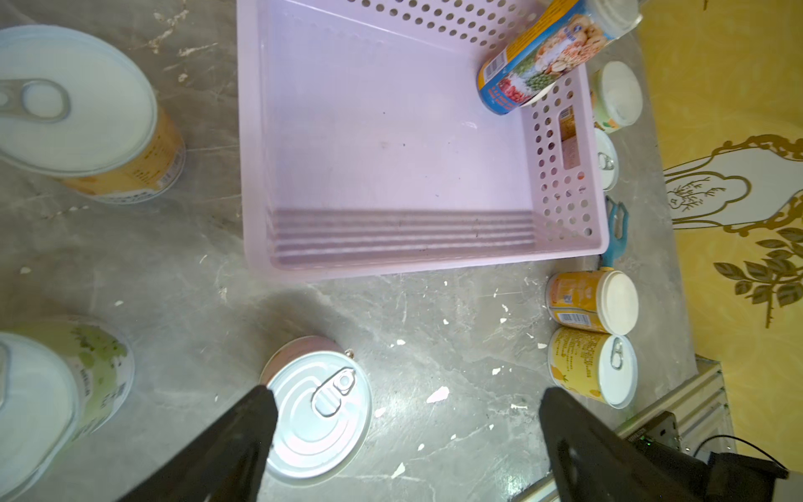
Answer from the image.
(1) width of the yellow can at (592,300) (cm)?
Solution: I'd put it at 6.5 centimeters.
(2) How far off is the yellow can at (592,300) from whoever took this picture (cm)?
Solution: 31.1 centimeters from the camera.
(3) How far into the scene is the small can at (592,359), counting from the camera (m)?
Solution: Maybe 0.309 meters.
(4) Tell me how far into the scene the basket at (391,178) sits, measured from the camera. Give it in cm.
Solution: 28.8 centimeters, roughly.
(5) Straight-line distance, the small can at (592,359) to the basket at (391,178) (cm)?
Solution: roughly 28.7 centimeters
